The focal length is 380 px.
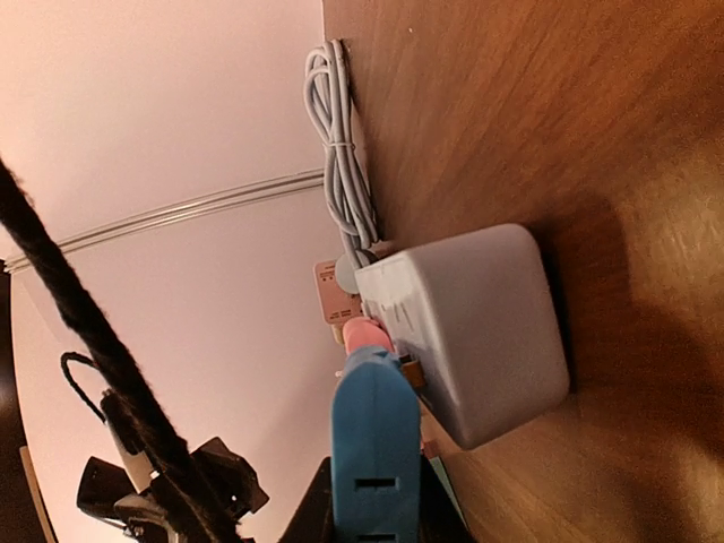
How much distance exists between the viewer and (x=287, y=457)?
0.70 metres

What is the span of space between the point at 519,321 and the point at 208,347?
0.78 m

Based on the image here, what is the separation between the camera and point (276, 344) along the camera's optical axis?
747 mm

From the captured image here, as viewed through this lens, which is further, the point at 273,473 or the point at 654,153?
the point at 273,473

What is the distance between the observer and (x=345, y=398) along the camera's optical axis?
6.4cm

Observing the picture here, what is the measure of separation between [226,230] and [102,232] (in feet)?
1.09

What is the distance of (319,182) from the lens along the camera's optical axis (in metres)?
0.80

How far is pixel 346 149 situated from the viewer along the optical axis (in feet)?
0.94

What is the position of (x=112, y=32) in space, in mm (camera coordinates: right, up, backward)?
(-289, 269, -310)

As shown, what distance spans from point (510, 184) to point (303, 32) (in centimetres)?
43.0

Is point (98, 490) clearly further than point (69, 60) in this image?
No

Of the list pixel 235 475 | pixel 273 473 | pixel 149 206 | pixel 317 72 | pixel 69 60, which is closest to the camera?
pixel 235 475

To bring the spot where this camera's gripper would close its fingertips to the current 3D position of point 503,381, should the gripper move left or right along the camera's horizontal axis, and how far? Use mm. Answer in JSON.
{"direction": "right", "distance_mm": 23}

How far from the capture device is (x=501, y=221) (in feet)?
0.31

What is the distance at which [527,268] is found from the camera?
0.07 meters

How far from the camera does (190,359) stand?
0.73 meters

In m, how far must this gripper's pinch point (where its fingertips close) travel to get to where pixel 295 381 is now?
0.68

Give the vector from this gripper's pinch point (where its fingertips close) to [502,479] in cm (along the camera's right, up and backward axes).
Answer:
(5.0, -2.5, -3.3)

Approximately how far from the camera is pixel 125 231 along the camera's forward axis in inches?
30.60

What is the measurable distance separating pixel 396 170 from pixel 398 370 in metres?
0.15

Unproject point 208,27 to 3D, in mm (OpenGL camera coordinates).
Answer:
(-184, 279, -357)

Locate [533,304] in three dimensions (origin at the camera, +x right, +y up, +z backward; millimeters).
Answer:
(31, -7, -68)

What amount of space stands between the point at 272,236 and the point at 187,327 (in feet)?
0.88

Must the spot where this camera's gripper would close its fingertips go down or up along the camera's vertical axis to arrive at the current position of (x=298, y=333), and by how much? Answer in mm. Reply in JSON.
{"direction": "down", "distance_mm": 73}

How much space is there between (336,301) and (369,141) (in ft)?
0.53

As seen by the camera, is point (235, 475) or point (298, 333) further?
point (298, 333)

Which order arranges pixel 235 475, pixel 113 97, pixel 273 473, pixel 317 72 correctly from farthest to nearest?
pixel 273 473
pixel 113 97
pixel 317 72
pixel 235 475
